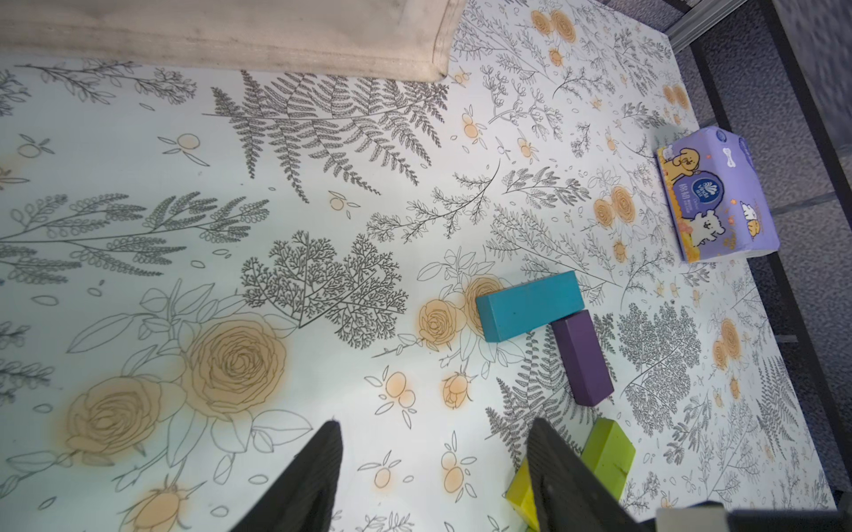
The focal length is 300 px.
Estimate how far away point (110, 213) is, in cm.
12.7
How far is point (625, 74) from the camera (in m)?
0.386
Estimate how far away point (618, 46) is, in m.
0.395
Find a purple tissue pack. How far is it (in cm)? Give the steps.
Position in the image: (717, 202)
Endpoints: (698, 130), (733, 257)
Span in pixels = √((733 − 698)² + (257 − 130)²) = 132 px
Real span ≈ 13.5 cm
Distance from the camera = focal length × real span / span in pixels = 300 × 13.5 / 132 = 30.7 cm
